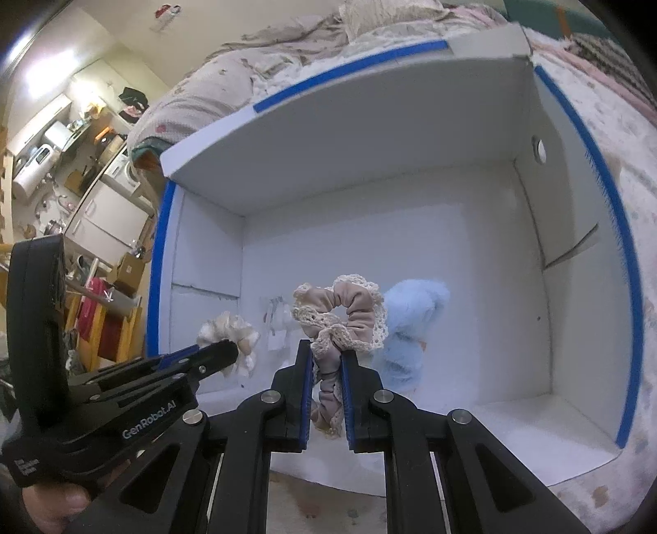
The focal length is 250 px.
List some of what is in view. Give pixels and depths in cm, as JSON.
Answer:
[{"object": "blue plush", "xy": [411, 325], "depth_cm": 12.8}, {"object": "pink scrunchie", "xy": [341, 308], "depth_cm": 13.0}]

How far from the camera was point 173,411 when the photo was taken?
8.6cm

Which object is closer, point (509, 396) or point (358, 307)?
point (358, 307)

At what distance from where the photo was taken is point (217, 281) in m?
0.267

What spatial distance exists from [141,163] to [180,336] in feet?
1.514

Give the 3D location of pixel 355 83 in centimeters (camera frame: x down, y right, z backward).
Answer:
(-13.1, 1.9, -12.6)

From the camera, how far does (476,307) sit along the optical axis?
0.591 feet

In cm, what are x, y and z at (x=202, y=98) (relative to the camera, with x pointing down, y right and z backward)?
(-48.8, -32.7, -46.9)

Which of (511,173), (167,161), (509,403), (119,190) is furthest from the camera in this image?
(119,190)

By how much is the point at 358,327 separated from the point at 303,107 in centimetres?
15.3

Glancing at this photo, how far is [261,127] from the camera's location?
165 millimetres

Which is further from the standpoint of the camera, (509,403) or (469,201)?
(469,201)

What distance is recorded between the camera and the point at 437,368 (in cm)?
18.5

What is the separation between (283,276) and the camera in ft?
0.886

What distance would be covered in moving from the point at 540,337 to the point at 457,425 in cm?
16.2

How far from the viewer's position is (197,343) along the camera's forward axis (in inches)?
6.47

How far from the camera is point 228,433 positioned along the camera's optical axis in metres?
0.064

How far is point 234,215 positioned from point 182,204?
0.083 m
